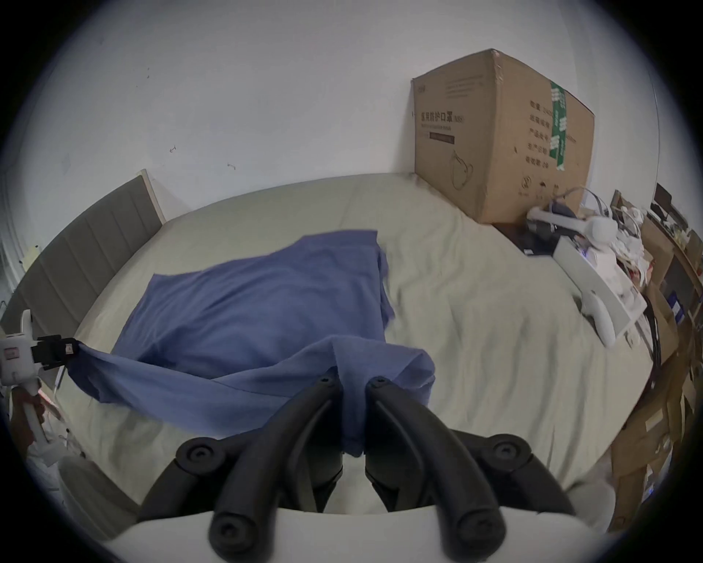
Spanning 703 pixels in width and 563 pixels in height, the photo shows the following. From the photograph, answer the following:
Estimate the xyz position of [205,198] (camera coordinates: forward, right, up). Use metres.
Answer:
(0.928, -0.818, 0.470)

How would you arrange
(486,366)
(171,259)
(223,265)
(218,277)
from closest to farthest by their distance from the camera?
(486,366), (218,277), (223,265), (171,259)

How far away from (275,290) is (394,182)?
2.307 ft

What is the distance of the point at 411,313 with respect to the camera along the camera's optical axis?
0.974 feet

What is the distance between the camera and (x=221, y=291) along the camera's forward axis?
0.35 meters

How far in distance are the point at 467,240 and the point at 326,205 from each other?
1.405ft

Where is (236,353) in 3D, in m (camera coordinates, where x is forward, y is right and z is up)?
(0.253, -0.161, -0.101)

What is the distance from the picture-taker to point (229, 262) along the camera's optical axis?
16.85 inches

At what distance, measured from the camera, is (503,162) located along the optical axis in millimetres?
382

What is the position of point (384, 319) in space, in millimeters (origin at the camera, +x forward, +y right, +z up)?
(294, 48, -54)

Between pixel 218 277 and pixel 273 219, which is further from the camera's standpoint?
pixel 273 219

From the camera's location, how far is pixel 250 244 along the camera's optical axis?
0.50 meters

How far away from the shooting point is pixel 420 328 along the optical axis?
0.28 m

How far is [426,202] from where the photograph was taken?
612 mm

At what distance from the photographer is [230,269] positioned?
0.41 meters

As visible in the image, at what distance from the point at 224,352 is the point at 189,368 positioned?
0.07m

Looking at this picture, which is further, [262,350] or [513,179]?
[513,179]

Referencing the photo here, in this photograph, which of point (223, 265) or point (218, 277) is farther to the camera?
point (223, 265)

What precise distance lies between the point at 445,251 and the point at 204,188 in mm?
1207

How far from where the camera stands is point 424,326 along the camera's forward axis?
0.913ft

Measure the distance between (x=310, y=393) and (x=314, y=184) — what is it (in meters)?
0.92

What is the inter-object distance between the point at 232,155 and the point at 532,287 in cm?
125.6

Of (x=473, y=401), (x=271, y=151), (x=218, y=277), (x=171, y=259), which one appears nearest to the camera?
(x=473, y=401)
